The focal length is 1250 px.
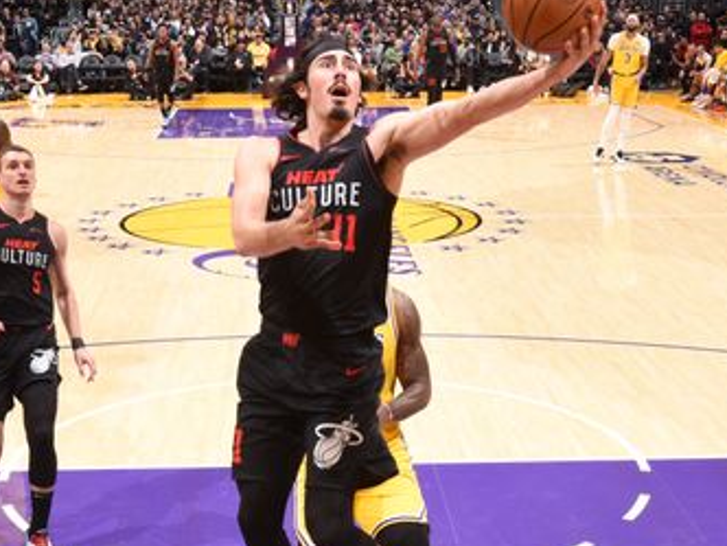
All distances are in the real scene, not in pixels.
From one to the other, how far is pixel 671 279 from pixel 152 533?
6.01m

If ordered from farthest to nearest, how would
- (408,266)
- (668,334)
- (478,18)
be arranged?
(478,18) > (408,266) > (668,334)

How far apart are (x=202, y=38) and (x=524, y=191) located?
40.9 feet

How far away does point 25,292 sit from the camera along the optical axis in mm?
5127

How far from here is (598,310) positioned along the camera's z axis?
928cm

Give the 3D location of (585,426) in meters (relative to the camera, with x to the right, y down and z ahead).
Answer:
(1.21, 0.84, 6.82)

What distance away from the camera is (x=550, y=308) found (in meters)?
9.33

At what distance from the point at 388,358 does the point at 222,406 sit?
10.2 feet

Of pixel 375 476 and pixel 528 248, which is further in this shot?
pixel 528 248

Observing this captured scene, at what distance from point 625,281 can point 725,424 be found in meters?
3.39

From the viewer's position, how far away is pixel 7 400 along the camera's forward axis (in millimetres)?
5120

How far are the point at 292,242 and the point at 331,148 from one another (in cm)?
60

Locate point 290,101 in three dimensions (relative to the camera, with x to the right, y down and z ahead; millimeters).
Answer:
(-213, -494, 3660)

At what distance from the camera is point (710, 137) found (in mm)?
19201

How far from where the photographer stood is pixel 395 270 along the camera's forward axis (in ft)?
34.3

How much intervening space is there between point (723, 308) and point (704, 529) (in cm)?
415

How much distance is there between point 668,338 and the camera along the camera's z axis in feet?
28.1

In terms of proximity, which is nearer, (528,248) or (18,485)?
(18,485)

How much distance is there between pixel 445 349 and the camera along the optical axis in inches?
326

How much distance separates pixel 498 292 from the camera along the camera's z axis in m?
9.77

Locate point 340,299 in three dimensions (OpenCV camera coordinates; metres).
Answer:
(-0.06, 0.07, 3.51)

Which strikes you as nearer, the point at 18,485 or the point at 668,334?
the point at 18,485

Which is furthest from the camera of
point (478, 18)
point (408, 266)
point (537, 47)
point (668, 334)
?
point (478, 18)
